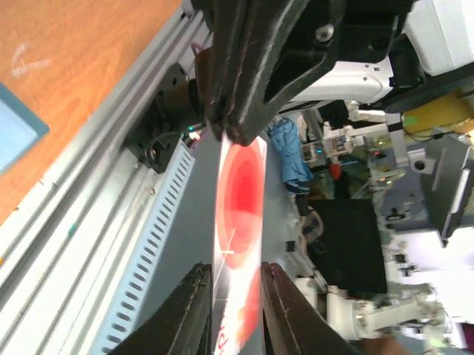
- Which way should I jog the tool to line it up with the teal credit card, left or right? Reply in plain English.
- Looks like left.
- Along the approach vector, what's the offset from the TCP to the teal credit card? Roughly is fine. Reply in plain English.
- 17 cm ahead.
